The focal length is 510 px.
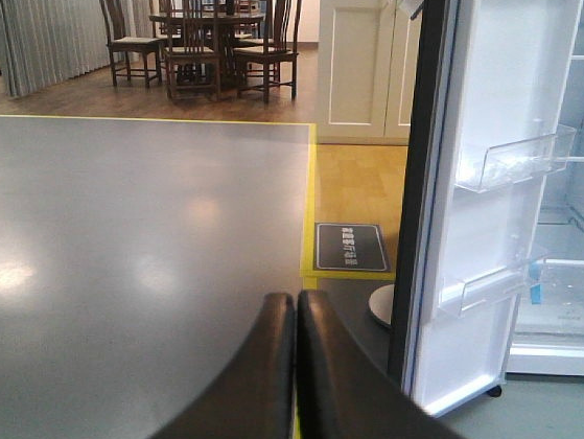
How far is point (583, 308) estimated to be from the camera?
4.662 ft

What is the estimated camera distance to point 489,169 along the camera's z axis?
0.964 m

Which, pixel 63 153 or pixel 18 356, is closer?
pixel 18 356

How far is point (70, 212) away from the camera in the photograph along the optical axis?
8.269ft

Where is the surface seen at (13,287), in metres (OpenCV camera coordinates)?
(-1.016, 0.249, 1.910)

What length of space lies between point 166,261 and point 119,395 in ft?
2.389

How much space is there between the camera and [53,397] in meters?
1.410

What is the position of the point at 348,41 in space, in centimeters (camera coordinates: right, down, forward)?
(38.6, -122.1, 351.1)

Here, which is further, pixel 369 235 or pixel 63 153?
pixel 63 153

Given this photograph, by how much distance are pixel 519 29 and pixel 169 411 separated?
1.193 m

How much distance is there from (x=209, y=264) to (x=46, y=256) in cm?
67.3

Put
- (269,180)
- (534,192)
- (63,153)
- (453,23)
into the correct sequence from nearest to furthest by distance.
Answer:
(453,23)
(534,192)
(269,180)
(63,153)

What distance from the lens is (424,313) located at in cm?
106.6

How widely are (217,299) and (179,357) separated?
31.8 centimetres

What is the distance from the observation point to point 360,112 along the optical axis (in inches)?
146.79

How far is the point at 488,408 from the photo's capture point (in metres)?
1.369

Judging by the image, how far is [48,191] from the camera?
2773mm

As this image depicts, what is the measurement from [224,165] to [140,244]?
1090 mm

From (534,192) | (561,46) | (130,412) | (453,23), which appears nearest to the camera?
(453,23)

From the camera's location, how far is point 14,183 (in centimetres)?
289.1

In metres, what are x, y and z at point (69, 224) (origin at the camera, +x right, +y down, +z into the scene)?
(-1.027, 0.021, 2.405)

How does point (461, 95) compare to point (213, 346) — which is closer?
point (461, 95)

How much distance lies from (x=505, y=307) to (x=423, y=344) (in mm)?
286
